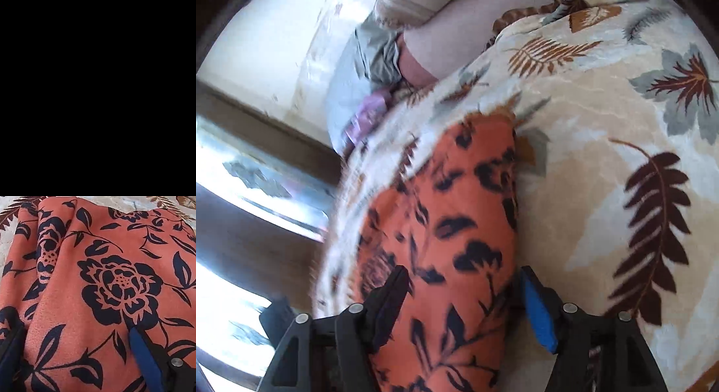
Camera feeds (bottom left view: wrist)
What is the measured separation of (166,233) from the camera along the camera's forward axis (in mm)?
186

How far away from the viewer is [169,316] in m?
0.130

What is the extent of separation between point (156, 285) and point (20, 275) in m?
0.110

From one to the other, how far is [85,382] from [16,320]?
2.28 inches

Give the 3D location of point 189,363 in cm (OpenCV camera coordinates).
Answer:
(7.0, 5.2, 11.0)

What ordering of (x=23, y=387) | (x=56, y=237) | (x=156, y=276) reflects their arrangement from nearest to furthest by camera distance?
(x=23, y=387), (x=56, y=237), (x=156, y=276)

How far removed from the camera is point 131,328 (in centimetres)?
11.0

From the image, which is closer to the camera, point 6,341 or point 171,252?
point 6,341

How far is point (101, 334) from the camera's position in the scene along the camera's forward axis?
101 millimetres

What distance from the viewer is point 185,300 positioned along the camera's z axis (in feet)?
0.469

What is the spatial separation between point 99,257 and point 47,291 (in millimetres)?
53

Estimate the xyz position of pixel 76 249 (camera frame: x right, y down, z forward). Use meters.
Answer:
(-0.016, -0.034, 0.128)

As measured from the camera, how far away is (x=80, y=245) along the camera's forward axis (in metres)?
0.133

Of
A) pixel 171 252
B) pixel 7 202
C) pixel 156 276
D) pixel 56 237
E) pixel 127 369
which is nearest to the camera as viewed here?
pixel 127 369

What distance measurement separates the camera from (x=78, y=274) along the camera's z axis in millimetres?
115

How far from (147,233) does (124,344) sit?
0.129m

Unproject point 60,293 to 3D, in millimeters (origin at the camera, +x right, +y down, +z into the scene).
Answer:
(-22, 0, 103)

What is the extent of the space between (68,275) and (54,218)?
5.9cm

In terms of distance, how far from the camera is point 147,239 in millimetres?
173

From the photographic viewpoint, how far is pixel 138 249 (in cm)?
16.0

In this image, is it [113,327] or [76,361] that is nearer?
[76,361]

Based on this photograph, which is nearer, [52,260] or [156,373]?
[156,373]

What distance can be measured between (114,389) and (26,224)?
14.7cm
